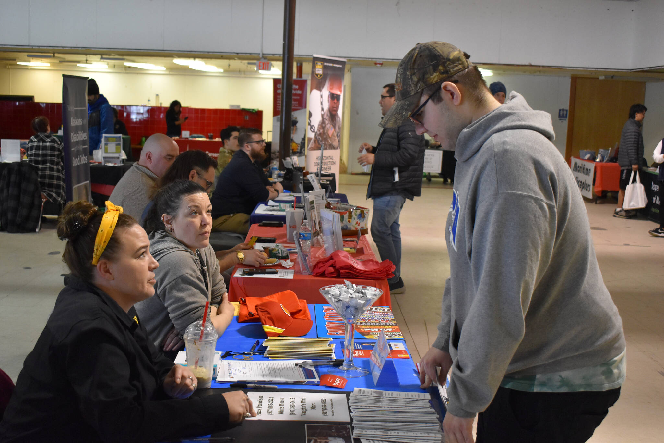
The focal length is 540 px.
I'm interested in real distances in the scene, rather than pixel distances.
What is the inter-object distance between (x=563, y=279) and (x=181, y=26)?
10428 millimetres

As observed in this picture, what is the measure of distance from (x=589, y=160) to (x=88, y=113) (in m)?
8.17

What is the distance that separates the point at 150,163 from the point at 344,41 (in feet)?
24.6

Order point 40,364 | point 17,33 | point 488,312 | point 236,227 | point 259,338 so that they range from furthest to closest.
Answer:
point 17,33 > point 236,227 > point 259,338 > point 40,364 > point 488,312

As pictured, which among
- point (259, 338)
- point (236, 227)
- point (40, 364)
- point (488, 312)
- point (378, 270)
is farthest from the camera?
point (236, 227)

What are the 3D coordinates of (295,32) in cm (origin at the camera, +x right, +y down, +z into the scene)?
(-70, -363, 1040)

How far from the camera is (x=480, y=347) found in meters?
1.08

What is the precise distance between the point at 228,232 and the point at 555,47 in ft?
27.8

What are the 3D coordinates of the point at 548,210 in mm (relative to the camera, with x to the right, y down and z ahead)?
(423, -22, 1057)

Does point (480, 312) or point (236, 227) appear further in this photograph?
point (236, 227)

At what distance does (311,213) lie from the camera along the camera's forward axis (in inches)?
124

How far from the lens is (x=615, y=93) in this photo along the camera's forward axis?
41.8 feet

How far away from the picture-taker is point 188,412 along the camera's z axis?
1348mm

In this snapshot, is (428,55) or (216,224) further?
(216,224)

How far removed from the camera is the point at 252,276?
272 cm

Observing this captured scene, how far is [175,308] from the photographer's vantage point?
1.99 metres

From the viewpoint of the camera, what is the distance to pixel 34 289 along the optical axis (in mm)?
4480

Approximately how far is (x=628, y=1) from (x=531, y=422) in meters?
11.4

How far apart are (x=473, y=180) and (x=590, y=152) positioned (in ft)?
32.6

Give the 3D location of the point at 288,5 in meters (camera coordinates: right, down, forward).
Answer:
(-0.57, -2.79, 7.00)

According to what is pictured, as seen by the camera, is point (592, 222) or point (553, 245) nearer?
point (553, 245)

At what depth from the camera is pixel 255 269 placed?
283 cm

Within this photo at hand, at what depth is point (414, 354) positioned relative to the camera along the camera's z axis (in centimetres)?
344
